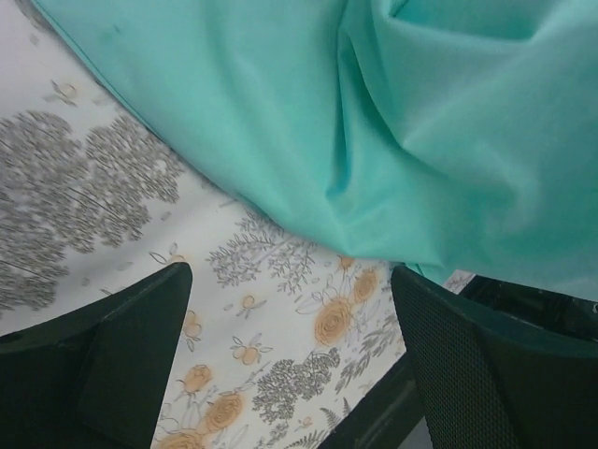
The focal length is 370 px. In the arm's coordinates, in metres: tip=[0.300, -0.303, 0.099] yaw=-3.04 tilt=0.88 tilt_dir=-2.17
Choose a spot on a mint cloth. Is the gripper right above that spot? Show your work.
Mint cloth: at (374, 122)
Where the gripper would land: (204, 232)
Gap right in the picture ≈ 0.099 m
Gap up in the picture ≈ 0.062 m
Picture right, in the arm's axes = (cos(yaw), sin(yaw)) = (cos(-3.04), sin(-3.04)) = (-0.995, -0.101)
Picture up, in the arm's axes = (-sin(yaw), cos(yaw)) = (0.101, -0.995)
Move = gap right · picture right + gap up · picture up = 0.099 · (-0.995, -0.101) + 0.062 · (0.101, -0.995) = (-0.092, -0.072) m
Target = tip + move = (0.300, -0.303) + (-0.092, -0.072) = (0.208, -0.375) m
Distance to move = √((-0.092)² + (-0.072)²) = 0.117 m
Lined up (within 0.02 m)? 0.117 ≥ 0.02, so no
